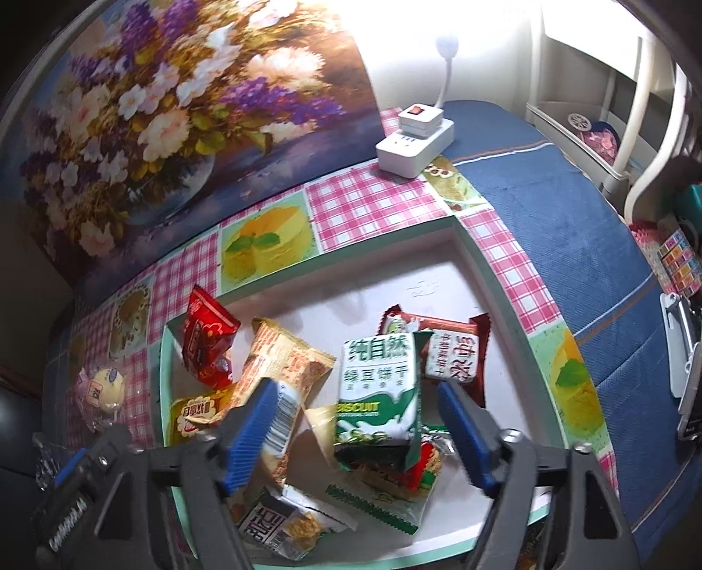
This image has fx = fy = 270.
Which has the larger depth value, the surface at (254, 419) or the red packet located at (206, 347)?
the red packet located at (206, 347)
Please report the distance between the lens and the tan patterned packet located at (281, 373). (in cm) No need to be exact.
15 centimeters
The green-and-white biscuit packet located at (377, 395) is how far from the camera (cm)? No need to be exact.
13 centimeters
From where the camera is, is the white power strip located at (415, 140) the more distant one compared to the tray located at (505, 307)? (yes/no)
yes
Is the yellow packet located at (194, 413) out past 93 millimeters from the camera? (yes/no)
yes
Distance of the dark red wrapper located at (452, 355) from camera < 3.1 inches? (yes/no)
no
